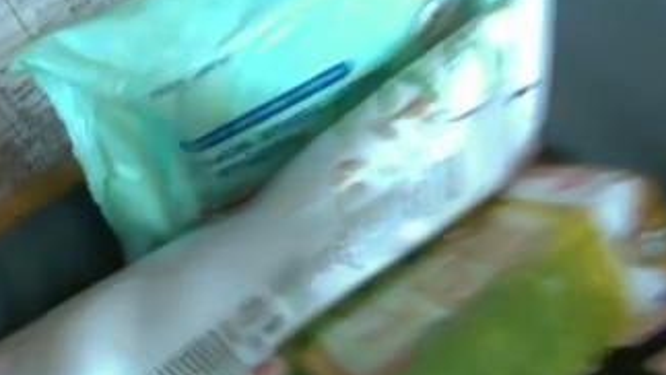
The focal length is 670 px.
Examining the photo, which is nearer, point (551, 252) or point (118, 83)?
point (118, 83)

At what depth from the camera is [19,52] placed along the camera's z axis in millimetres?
152

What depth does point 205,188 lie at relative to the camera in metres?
0.177

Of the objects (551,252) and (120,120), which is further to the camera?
(551,252)

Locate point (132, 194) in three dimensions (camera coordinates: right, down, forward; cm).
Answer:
(-5.1, 0.2, 16.7)

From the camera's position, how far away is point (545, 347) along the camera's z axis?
0.185m

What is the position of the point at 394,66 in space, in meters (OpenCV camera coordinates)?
(0.016, -0.033, 0.190)

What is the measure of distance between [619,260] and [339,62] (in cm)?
9.3

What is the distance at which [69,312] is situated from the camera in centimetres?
16.0

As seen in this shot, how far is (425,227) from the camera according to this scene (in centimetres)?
19.1

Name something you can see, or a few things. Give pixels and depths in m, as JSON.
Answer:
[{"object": "tan packet", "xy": [1, 11], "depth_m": 0.150}, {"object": "yellow-green packet", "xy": [473, 341], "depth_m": 0.181}, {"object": "long white packet", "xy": [267, 297], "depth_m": 0.165}, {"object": "mint-green packet", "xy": [246, 52], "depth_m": 0.168}]

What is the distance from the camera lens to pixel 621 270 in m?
0.191

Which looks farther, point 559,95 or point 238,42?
point 559,95

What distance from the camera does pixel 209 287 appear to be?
161mm

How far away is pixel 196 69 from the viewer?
164 millimetres

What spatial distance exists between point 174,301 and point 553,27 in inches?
6.33

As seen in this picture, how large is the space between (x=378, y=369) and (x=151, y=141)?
0.085 m

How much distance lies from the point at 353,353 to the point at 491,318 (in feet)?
0.125
